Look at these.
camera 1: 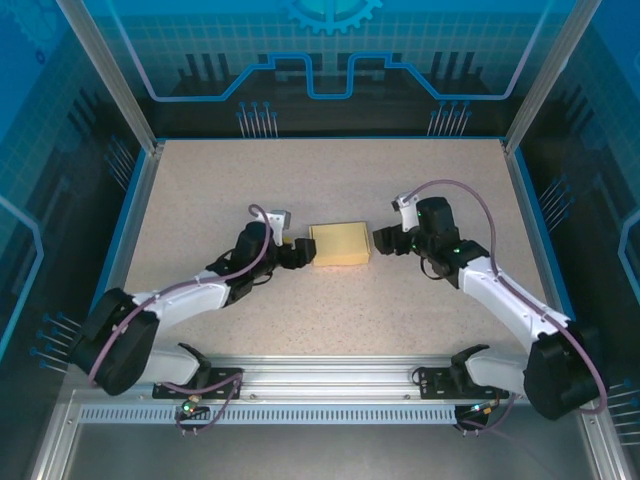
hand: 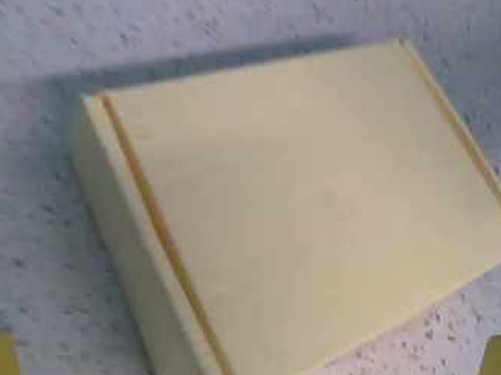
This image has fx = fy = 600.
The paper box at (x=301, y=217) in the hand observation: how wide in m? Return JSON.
{"answer_m": 0.101}
